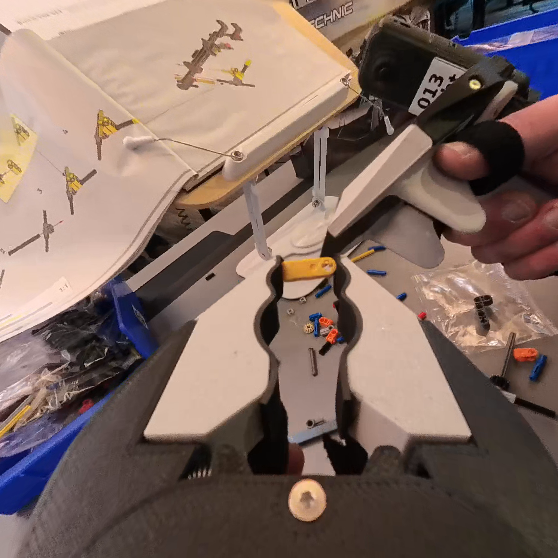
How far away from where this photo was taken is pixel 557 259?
15.0 cm

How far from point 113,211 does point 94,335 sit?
12.9 cm

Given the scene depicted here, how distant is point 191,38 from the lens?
357 millimetres

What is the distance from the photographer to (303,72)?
0.375 meters

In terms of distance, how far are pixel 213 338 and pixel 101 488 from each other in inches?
1.61

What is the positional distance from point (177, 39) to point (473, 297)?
41.5cm

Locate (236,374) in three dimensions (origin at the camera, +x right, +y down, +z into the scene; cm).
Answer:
(-1.0, 2.4, 7.7)

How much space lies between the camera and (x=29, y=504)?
0.319m

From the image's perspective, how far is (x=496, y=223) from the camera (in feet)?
0.523

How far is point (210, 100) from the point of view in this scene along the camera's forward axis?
12.96 inches

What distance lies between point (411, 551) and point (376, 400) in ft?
0.094

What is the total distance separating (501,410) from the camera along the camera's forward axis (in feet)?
0.201

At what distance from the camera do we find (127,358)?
0.349 m

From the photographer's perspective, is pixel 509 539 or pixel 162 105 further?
pixel 162 105

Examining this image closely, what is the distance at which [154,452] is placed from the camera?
0.061m

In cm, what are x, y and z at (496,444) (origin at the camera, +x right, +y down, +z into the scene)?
(4.4, 3.3, 5.5)

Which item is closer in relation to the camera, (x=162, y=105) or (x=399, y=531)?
(x=399, y=531)

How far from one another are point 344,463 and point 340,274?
0.586 ft

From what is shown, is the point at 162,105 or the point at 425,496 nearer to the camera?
the point at 425,496

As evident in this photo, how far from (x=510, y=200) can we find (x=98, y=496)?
202 mm

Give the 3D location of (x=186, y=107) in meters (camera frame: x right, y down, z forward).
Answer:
(-0.088, -0.168, 0.319)
